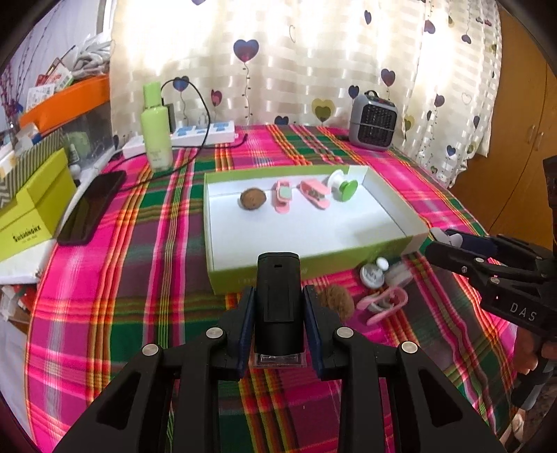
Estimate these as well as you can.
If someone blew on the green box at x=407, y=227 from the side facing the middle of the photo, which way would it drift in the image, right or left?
Right.
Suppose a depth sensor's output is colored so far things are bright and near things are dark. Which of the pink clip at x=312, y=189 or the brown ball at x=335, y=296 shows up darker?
The brown ball.
